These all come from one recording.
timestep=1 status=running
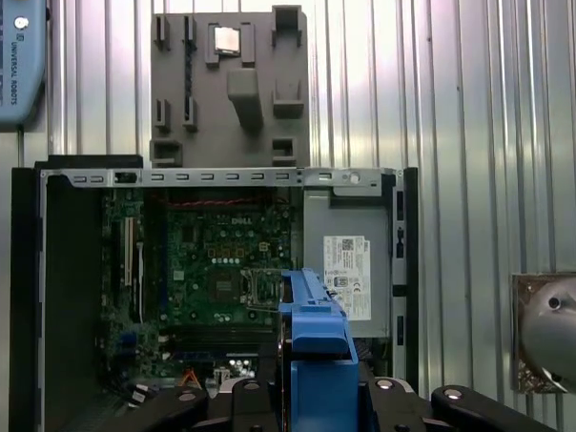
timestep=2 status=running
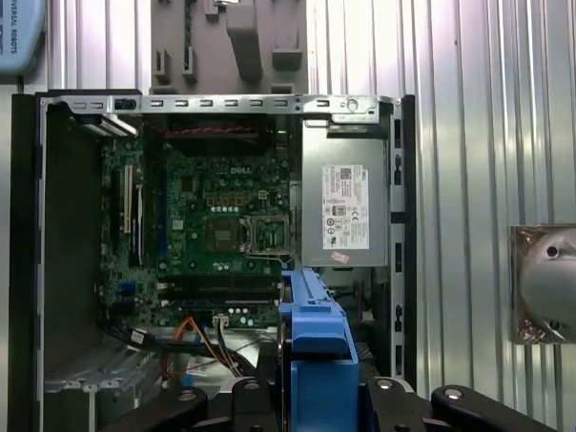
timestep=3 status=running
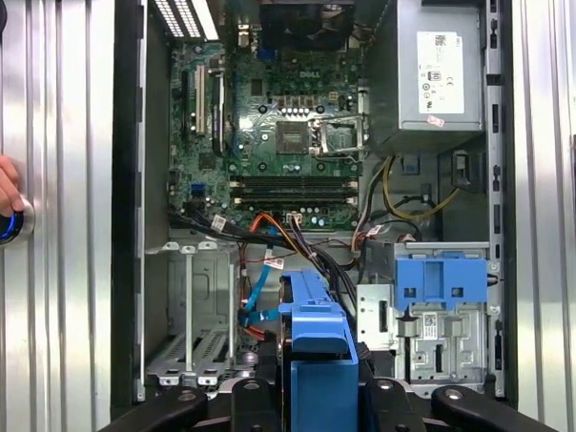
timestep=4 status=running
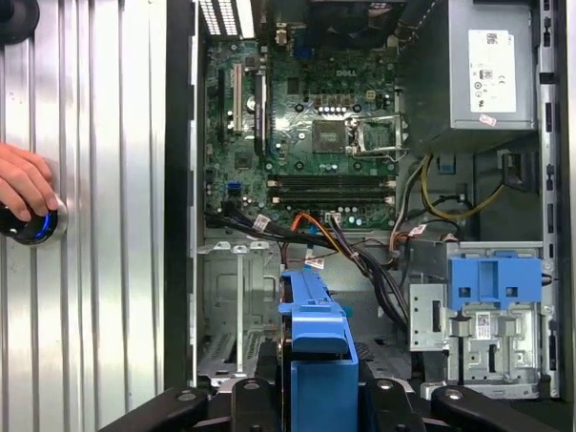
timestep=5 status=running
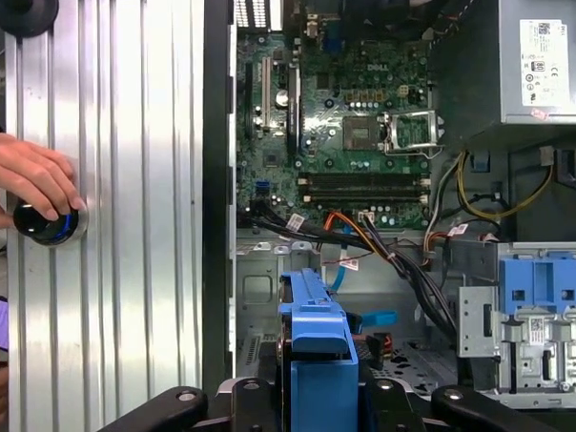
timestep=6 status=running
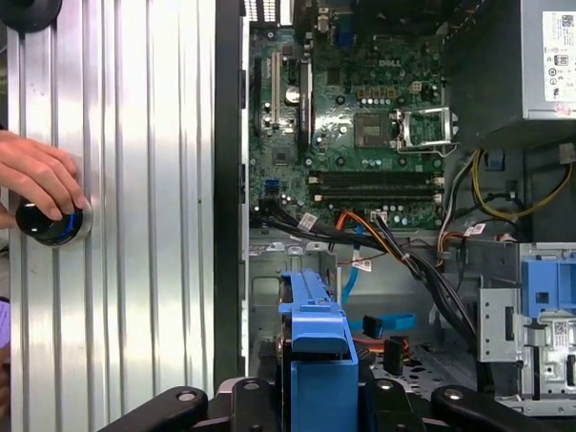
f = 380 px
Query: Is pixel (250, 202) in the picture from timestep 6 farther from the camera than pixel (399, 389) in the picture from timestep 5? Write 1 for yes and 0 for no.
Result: 1
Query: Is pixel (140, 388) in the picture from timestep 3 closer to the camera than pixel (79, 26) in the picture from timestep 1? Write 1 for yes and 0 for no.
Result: 1
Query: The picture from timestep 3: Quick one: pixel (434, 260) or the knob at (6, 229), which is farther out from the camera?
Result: The knob at (6, 229).
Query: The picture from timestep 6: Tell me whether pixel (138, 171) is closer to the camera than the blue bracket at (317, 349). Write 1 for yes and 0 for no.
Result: 0
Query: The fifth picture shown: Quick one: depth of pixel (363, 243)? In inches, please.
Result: 16.4 in.
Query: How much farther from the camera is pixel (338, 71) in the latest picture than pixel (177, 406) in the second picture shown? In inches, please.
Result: 13.9 in.
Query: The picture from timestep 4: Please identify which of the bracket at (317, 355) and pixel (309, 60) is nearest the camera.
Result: The bracket at (317, 355).
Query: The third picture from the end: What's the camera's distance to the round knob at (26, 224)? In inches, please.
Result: 17.4 in.
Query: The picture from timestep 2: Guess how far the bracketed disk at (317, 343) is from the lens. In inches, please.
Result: 4.8 in.
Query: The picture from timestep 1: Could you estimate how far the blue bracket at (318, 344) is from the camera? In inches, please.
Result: 4.8 in.
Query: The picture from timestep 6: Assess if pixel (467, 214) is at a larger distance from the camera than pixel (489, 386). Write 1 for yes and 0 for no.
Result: 1
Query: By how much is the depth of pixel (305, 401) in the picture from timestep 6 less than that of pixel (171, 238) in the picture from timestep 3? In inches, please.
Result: 14.5 in.
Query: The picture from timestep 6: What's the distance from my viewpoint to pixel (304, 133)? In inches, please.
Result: 15.1 in.
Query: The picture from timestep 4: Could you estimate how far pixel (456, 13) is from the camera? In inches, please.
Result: 13.8 in.
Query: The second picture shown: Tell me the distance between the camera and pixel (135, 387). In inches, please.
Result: 13.9 in.
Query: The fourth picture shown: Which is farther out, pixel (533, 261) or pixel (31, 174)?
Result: Pixel (31, 174).
